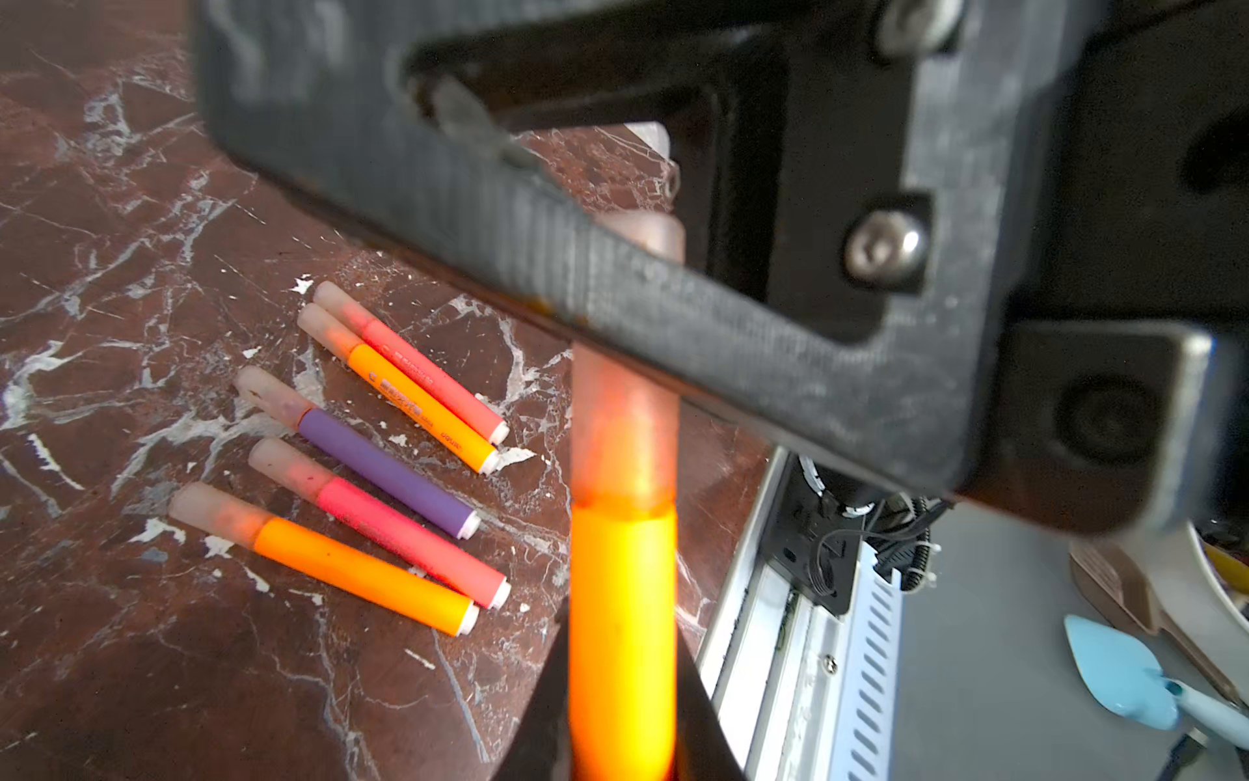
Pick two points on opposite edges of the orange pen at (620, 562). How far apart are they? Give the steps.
True span ≈ 1.5 cm
Endpoints: (570, 562), (675, 563)
Span in pixels = sqrt((675 - 570)^2 + (563 - 562)^2) = 105 px
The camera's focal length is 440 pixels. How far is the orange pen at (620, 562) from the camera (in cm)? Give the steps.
Depth = focal length * true span / span in pixels = 440 * 1.5 / 105 = 6.3 cm
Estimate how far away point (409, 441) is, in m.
0.245
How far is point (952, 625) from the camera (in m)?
0.336
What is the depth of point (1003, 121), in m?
0.046
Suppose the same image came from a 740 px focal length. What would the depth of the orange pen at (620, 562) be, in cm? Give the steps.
Depth = focal length * true span / span in pixels = 740 * 1.5 / 105 = 10.6 cm
